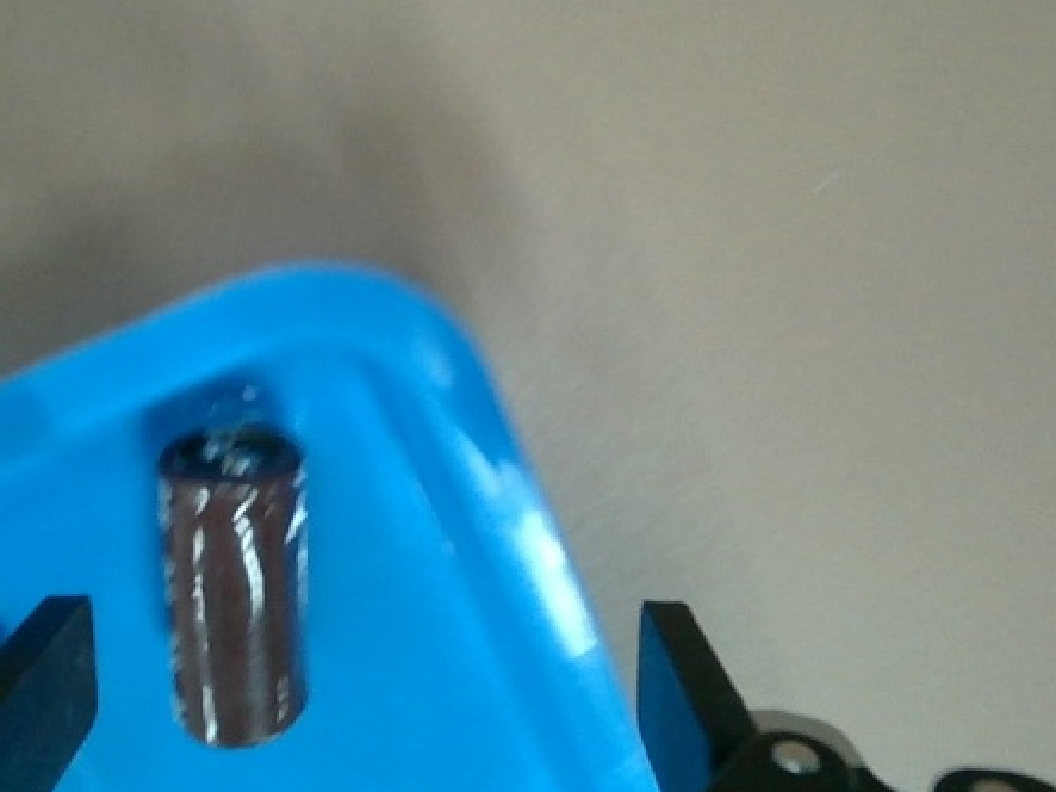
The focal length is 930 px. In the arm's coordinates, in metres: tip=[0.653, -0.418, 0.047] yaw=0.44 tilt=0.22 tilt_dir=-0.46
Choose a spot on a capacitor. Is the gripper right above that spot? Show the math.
Capacitor: at (232, 588)
Where the gripper would land: (350, 522)
Gap right in the image ≈ -0.024 m
Gap up in the image ≈ 0.008 m, ignoring height (the point only appears below the landing spot because of the viewpoint)
Image right, in the arm's axes = (cos(yaw), sin(yaw)) = (cos(0.44), sin(0.44)) = (0.905, 0.426)
Image up, in the arm's axes = (-sin(yaw), cos(yaw)) = (-0.426, 0.905)
Move = gap right × image right + gap up × image up = -0.024 × (0.905, 0.426) + 0.008 × (-0.426, 0.905) = (-0.025, -0.003) m
New position = tip + move = (0.653, -0.418) + (-0.025, -0.003) = (0.628, -0.421) m
Length of the move = √((-0.025)² + (-0.003)²) = 0.025 m
Lined up (within 0.02 m)? 0.025 ≥ 0.02, so no
